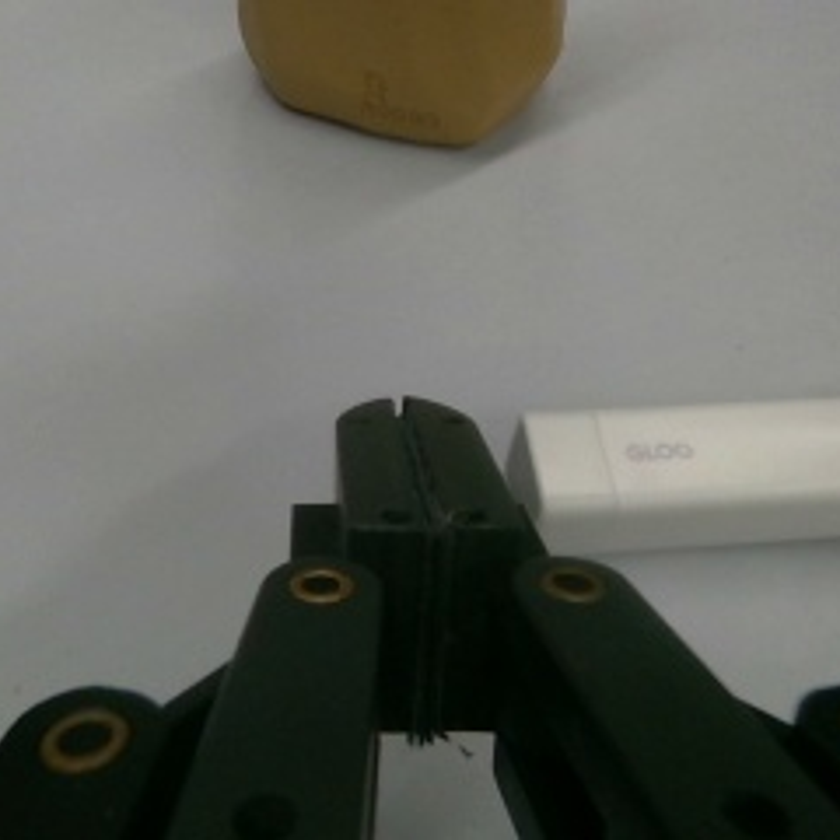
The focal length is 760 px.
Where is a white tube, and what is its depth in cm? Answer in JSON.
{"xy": [645, 481], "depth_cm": 12.1}
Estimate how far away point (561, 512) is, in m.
0.12
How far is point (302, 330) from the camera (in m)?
0.16
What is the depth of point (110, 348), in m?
0.16
